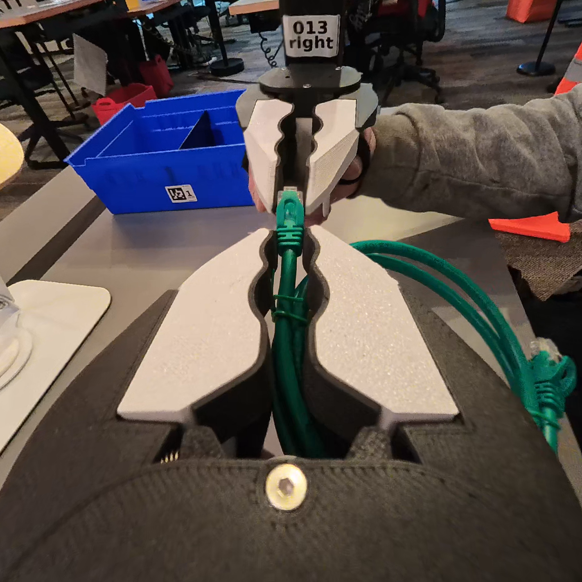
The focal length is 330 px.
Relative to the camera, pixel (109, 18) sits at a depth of 209.9 cm.
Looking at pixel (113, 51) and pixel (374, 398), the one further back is pixel (113, 51).
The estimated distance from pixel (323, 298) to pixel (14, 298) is 47.9 cm.
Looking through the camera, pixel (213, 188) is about 45.8 cm away.
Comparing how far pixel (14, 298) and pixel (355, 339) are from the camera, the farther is pixel (14, 298).
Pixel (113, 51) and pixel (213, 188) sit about 322.8 cm from each other.
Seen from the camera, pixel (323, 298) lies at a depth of 9.3 cm.
